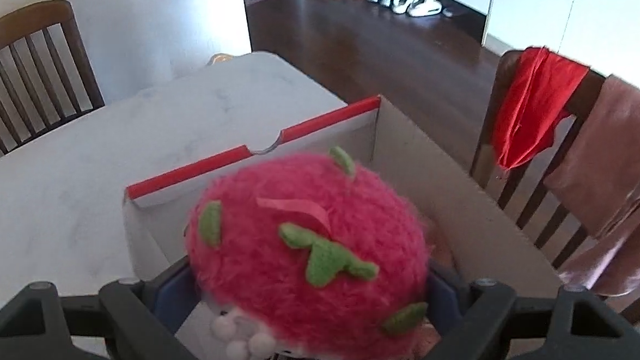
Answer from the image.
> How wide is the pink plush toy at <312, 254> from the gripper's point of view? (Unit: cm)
The pink plush toy at <312, 254> has a width of 7.2 centimetres.
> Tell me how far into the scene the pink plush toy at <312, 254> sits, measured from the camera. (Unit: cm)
In this image, the depth of the pink plush toy at <312, 254> is roughly 10.8 centimetres.
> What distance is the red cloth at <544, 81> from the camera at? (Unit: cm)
Measured from the camera, the red cloth at <544, 81> is 50.0 centimetres away.
